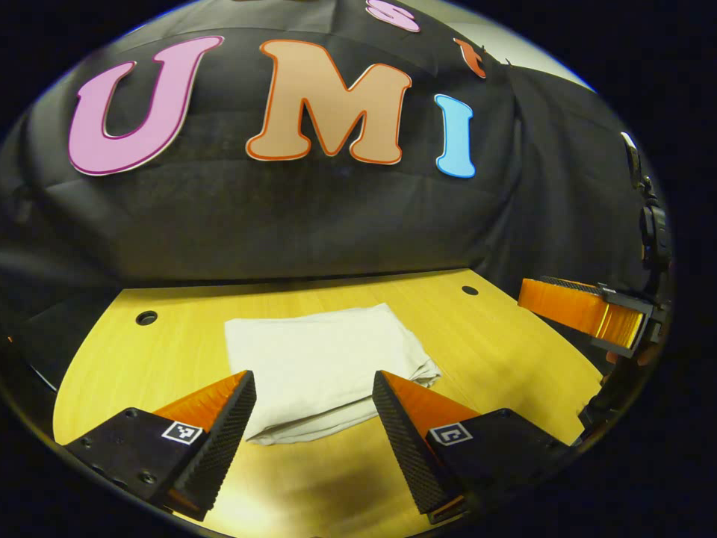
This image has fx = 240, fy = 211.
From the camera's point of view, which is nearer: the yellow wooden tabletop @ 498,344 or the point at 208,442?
Between the yellow wooden tabletop @ 498,344 and the point at 208,442, the one that comes first in depth is the point at 208,442.
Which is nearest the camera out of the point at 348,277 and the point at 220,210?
Between the point at 220,210 and the point at 348,277, the nearer to the camera turns out to be the point at 220,210.
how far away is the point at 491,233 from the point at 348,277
Straight-line distance, the point at 348,277 to the point at 491,233: 435 millimeters.
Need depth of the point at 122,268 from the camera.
The picture puts the point at 122,268 at a depth of 281 millimeters.
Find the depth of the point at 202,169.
The depth at the point at 202,169 is 261 millimeters.
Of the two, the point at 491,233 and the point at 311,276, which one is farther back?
From the camera's viewpoint, the farther of the point at 491,233 and the point at 311,276 is the point at 491,233.
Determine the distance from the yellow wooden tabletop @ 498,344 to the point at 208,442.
The Euclidean distance from the yellow wooden tabletop @ 498,344 to the point at 208,442 measures 517 millimeters.
